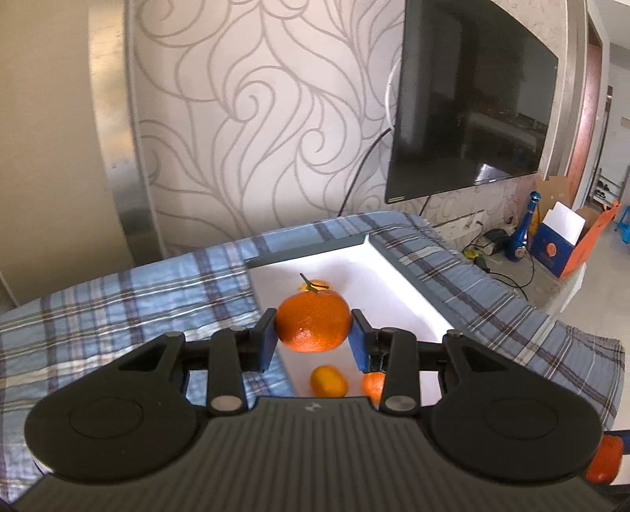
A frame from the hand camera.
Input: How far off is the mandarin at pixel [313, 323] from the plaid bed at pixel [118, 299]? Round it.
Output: 29 cm
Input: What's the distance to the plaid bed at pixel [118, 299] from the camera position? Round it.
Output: 29 cm
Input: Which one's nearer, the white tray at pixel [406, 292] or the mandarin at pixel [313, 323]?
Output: The mandarin
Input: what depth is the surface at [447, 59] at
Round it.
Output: 47 cm
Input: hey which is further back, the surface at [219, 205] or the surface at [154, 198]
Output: The surface at [219, 205]
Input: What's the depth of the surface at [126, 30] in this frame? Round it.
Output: 25 cm
